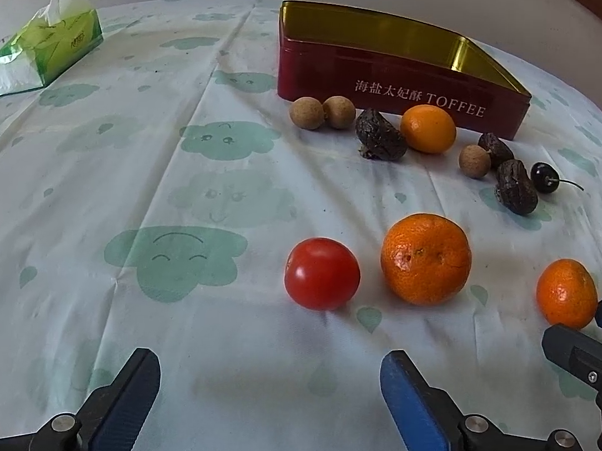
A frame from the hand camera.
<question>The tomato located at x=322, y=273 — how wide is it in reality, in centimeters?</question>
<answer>That'd be about 3.1 centimeters.</answer>
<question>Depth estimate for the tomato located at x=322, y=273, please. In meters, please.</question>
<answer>Estimated at 0.130 meters.</answer>
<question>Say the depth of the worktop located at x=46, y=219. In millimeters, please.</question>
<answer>Estimated at 170 millimeters.</answer>
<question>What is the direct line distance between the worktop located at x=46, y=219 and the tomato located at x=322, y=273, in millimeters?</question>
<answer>Somewhere around 160 millimeters.</answer>
